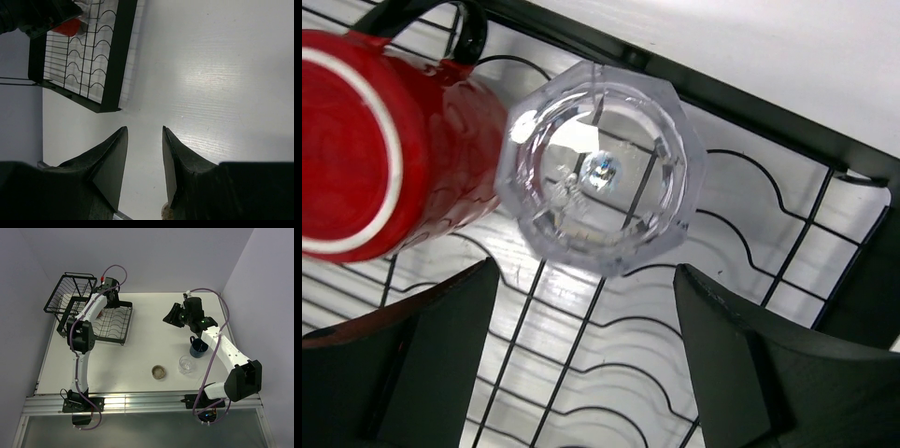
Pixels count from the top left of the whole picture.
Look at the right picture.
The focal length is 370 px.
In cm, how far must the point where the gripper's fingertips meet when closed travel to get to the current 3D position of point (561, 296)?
8.0

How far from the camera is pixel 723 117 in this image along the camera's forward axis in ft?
0.62

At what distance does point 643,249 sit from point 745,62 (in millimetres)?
84

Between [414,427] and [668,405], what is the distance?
18.1 centimetres

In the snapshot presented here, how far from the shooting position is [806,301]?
0.20 meters

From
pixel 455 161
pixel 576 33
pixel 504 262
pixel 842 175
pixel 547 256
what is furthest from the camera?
pixel 504 262

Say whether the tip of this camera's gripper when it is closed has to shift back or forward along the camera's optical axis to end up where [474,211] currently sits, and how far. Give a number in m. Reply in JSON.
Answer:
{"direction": "forward", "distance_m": 0.027}

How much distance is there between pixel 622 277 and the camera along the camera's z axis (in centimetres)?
21.7

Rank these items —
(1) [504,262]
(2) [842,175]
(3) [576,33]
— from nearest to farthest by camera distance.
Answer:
1. (3) [576,33]
2. (2) [842,175]
3. (1) [504,262]

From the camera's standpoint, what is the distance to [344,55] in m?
0.12

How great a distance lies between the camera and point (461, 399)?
11.5cm

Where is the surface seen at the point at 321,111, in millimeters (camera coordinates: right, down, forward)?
(-95, -39, 123)

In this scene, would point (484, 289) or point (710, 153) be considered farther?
point (710, 153)

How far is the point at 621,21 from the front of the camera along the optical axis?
0.14 m

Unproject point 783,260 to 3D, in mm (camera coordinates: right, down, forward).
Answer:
(102, 19, 203)

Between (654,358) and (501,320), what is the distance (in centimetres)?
9.9

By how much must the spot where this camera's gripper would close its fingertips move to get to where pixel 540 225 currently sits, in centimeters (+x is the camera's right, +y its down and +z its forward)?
(-1.4, -1.8, -2.8)

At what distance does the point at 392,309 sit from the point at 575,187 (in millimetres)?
62

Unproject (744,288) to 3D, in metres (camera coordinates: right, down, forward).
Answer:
(0.083, 0.036, 0.210)

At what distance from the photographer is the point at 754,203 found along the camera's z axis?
7.83 inches

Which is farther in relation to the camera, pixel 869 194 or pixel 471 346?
pixel 869 194

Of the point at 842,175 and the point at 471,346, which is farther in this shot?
the point at 842,175

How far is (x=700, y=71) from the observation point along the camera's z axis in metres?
0.14

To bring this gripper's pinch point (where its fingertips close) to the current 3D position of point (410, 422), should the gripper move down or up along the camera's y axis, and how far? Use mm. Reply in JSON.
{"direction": "down", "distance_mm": 28}

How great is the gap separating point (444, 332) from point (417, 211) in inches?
1.93

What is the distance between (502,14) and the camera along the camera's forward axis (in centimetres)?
18.8

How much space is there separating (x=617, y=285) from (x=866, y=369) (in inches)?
6.96
